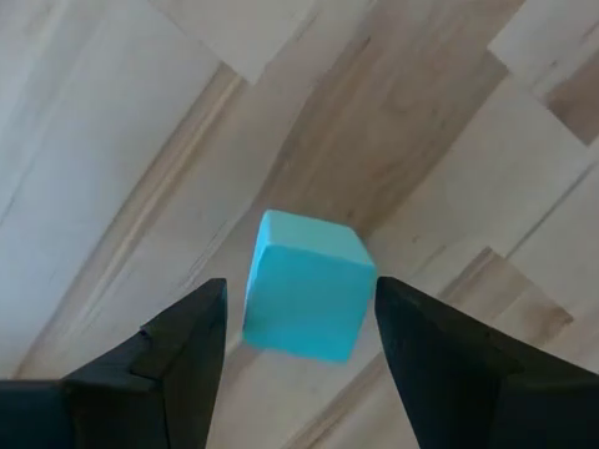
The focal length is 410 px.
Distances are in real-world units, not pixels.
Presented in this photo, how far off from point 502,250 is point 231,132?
94 millimetres

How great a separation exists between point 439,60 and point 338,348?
0.08 meters

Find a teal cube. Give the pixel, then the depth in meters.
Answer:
(307,287), 0.099 meters

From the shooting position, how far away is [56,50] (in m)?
0.11

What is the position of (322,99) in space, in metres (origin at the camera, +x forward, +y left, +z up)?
(0.116, -0.006, 0.036)

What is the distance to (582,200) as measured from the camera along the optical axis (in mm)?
132

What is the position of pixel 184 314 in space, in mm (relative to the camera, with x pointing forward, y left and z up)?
(79, 23, -18)

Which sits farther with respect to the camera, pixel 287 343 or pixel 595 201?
pixel 595 201

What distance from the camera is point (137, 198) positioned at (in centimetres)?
12.0

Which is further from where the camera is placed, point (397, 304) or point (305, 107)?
point (305, 107)

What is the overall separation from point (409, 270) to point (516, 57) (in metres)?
0.07

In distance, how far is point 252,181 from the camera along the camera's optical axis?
4.78 inches

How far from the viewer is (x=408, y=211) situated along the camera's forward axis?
0.13 meters

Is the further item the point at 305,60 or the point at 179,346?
the point at 305,60

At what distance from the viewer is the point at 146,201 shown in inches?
4.74

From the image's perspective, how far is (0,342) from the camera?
130 millimetres

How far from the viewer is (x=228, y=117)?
0.12 metres

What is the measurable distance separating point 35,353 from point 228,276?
74 millimetres
